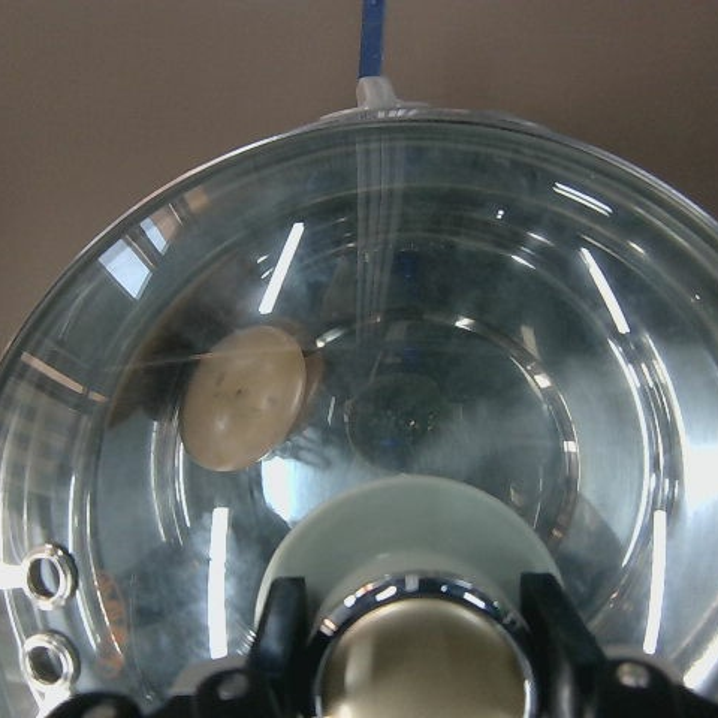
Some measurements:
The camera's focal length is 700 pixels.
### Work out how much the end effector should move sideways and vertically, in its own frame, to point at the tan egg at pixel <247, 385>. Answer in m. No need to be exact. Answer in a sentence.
Aligning the claw with the tan egg at pixel <247, 385> in the gripper's own frame takes 0.05 metres to the left and 0.04 metres up.

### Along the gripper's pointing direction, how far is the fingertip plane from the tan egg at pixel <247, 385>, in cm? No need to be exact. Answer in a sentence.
The gripper's remaining advance to be level with the tan egg at pixel <247, 385> is 8 centimetres.

